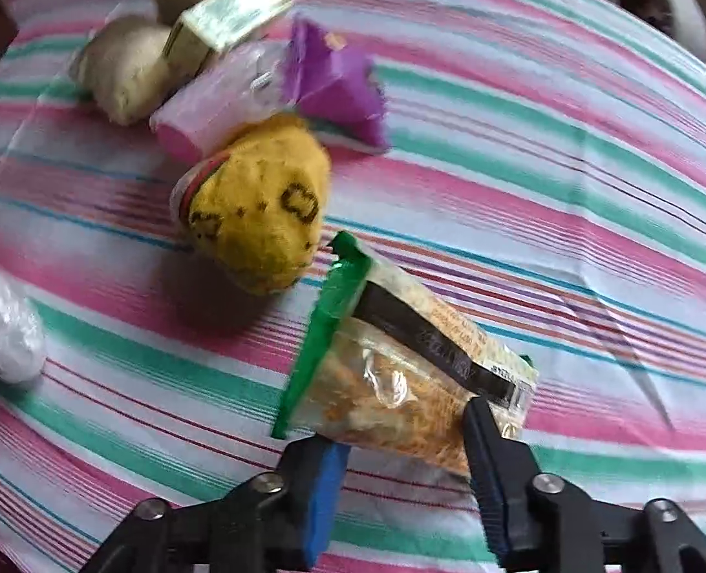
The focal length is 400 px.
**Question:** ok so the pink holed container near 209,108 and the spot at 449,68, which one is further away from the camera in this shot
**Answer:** the spot at 449,68

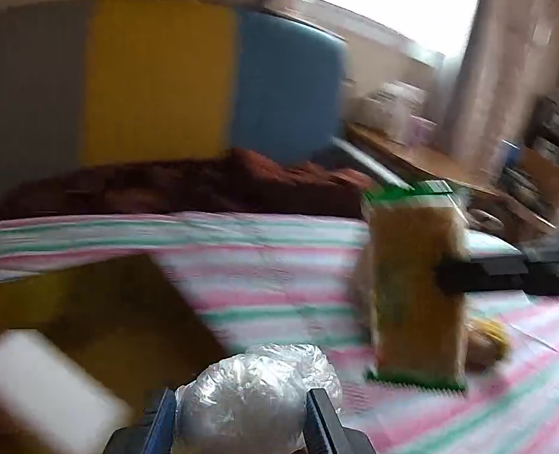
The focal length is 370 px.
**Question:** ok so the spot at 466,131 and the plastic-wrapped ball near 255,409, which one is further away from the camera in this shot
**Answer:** the spot at 466,131

